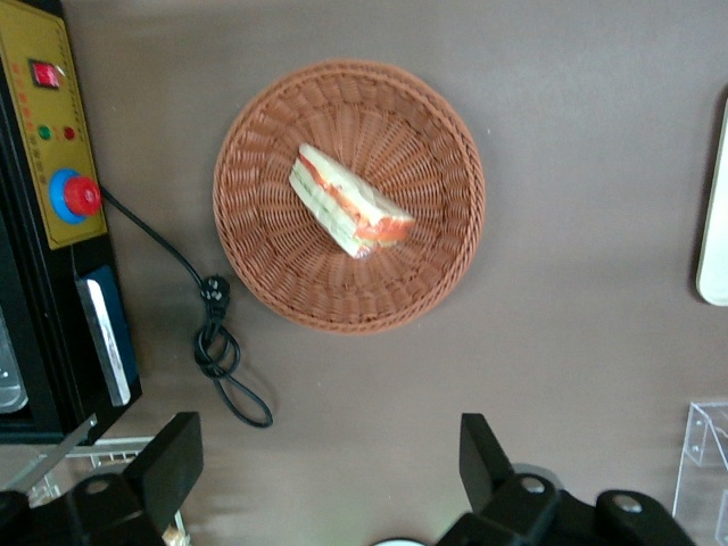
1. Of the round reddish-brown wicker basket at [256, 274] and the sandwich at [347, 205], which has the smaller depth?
The sandwich.
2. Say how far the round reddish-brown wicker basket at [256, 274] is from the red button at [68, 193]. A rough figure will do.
About 208 mm, straight-line.
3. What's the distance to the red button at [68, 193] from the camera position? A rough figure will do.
Looks like 455 mm.
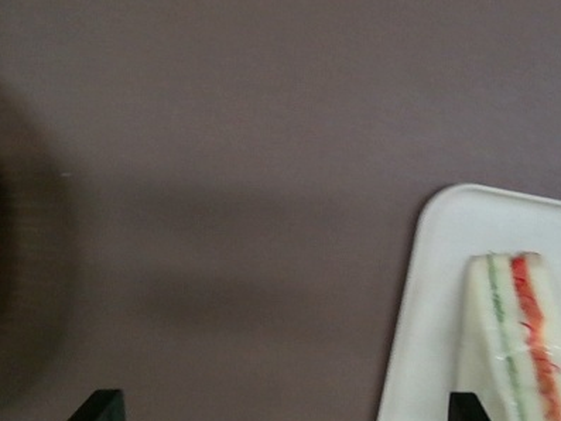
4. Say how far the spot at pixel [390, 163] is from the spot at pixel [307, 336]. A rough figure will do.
About 138 mm, straight-line.
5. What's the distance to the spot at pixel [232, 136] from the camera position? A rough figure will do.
Looks like 387 mm.
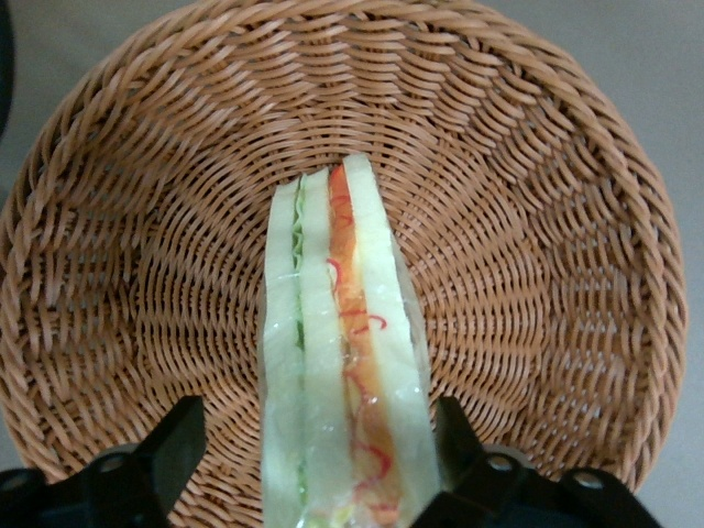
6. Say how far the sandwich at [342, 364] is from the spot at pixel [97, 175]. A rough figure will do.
About 140 mm, straight-line.
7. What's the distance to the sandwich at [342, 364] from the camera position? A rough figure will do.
Looks like 130 mm.
